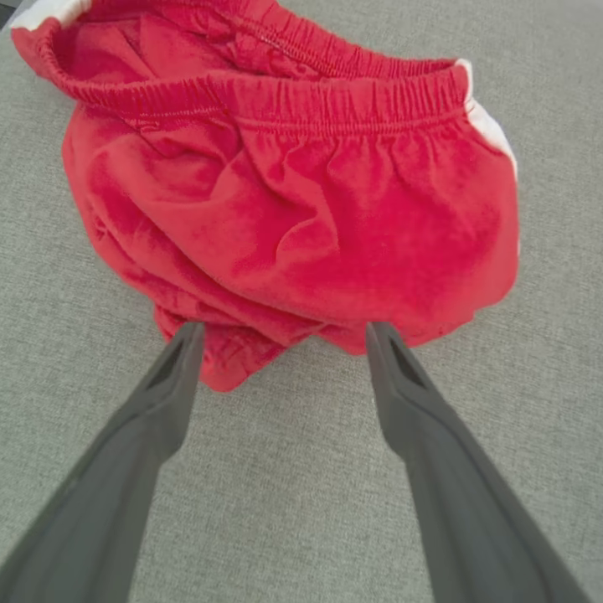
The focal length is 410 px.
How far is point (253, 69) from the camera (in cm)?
17.2
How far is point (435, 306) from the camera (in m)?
0.128
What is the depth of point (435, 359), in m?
0.167
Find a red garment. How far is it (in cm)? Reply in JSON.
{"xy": [287, 160], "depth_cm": 13.8}
